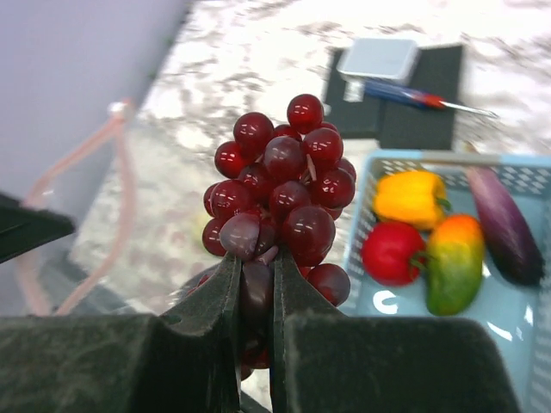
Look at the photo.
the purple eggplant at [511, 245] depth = 35.5 cm
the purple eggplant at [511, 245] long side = 13.9 cm
